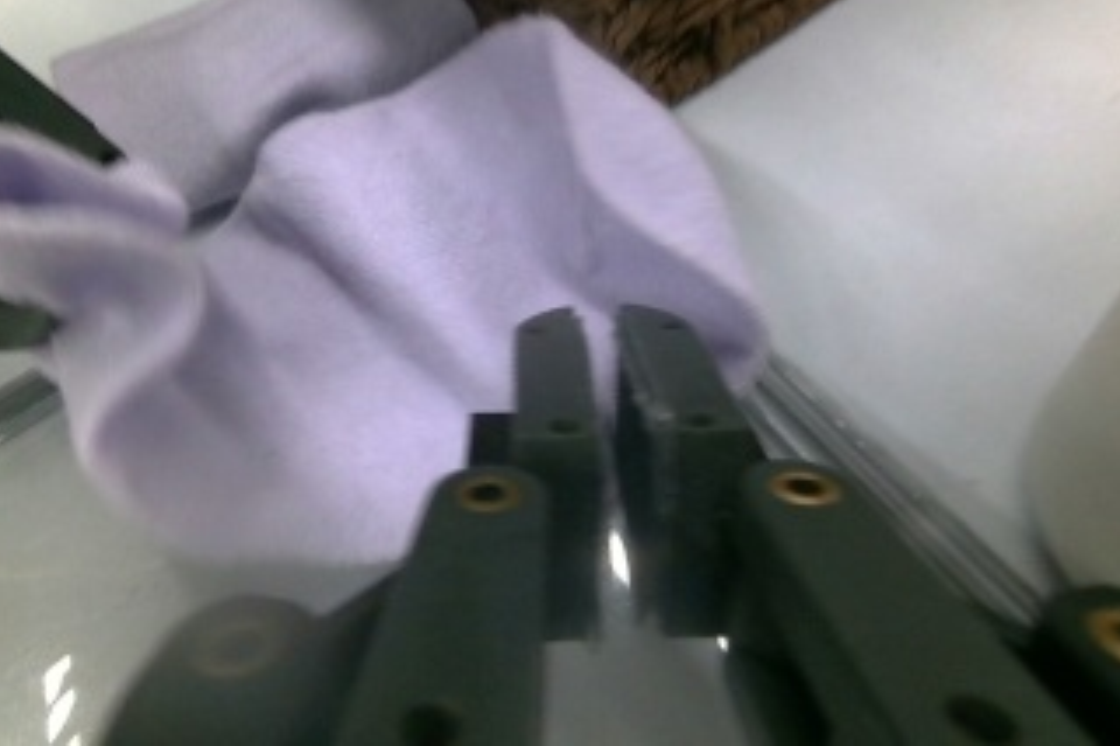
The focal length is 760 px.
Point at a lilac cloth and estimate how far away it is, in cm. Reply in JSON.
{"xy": [278, 355], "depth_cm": 11.3}
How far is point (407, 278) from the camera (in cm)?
11.3
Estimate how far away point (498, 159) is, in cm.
12.1
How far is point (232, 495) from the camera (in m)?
0.099
